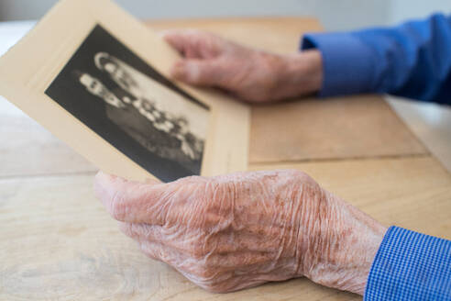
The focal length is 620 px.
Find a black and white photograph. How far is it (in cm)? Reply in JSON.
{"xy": [133, 107], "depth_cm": 39.3}
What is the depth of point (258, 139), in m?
0.453
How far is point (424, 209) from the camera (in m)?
0.384
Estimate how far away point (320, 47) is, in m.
0.528
